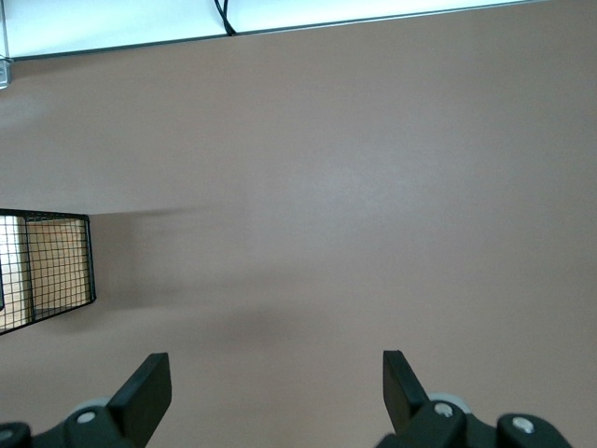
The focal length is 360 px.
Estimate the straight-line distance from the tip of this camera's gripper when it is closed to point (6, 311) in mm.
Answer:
480

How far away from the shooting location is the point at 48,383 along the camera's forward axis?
0.647m

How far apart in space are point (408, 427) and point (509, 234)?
625mm

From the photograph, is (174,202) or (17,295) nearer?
(17,295)

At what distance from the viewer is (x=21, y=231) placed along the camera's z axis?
495 millimetres

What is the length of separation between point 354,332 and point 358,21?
548mm

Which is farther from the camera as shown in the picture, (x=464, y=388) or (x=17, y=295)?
(x=464, y=388)

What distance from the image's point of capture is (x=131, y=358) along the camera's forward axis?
0.643 meters

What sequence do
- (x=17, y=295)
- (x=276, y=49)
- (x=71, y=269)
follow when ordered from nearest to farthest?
(x=17, y=295), (x=71, y=269), (x=276, y=49)

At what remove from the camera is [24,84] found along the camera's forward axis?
25.51 inches

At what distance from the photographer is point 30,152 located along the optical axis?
2.124ft

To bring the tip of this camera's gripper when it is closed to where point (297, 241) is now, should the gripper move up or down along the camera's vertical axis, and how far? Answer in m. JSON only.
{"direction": "up", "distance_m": 0.032}

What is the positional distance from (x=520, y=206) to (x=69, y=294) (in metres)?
0.775

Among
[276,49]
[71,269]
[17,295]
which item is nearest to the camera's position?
[17,295]

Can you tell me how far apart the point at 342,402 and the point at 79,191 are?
23.71 inches

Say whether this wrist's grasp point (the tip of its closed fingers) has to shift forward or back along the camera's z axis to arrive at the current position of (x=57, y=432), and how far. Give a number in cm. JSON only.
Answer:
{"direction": "back", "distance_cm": 6.3}

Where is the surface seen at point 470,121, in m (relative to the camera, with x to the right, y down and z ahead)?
(0.296, -0.181, 0.627)

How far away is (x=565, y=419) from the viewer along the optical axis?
0.625 meters

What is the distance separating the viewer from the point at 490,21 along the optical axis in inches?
24.62

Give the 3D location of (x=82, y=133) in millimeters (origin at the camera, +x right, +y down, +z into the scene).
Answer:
(-393, -167, 645)

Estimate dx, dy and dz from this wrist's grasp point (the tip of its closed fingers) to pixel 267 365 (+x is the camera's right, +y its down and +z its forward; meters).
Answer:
(-0.049, 0.188, 0.473)

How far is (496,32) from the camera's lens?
625 millimetres

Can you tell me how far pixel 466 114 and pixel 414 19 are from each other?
191 millimetres

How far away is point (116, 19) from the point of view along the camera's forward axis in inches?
25.30

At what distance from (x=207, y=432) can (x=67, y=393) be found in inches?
10.37

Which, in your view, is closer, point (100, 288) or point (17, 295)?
point (17, 295)

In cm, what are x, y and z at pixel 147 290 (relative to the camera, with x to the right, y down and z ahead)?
(-27.3, 11.7, 64.3)
